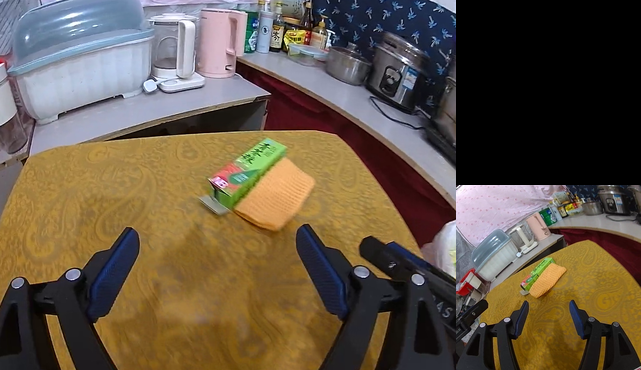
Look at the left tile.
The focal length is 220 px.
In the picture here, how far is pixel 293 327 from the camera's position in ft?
0.628

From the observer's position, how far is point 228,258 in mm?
243

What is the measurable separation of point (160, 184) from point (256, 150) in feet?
0.507

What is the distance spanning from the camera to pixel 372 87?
64.9 centimetres

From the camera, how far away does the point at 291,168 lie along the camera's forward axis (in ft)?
1.102

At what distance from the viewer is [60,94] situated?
1.279 ft

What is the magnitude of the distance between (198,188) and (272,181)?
10.4 centimetres

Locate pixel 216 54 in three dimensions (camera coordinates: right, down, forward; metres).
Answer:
(-0.034, -0.426, 0.633)

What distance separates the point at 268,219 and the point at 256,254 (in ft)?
0.146

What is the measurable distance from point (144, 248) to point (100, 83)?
0.444 m

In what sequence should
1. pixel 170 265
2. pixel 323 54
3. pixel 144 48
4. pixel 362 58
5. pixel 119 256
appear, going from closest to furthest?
pixel 119 256 < pixel 170 265 < pixel 144 48 < pixel 362 58 < pixel 323 54

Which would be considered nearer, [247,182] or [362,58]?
[247,182]

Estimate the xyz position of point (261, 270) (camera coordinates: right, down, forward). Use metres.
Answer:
(0.038, 0.097, 0.236)

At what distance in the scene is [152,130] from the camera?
1.646 feet

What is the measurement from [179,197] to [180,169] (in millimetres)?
55

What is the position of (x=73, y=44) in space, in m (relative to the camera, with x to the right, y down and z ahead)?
(-0.360, -0.320, 0.344)

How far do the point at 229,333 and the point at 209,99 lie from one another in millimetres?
546

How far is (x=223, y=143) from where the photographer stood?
0.390 metres

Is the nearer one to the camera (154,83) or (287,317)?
(287,317)

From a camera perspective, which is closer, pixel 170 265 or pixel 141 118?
pixel 170 265

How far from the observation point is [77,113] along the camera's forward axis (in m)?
0.462

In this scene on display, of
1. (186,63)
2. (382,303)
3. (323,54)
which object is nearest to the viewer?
(382,303)

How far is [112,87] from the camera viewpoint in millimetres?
477
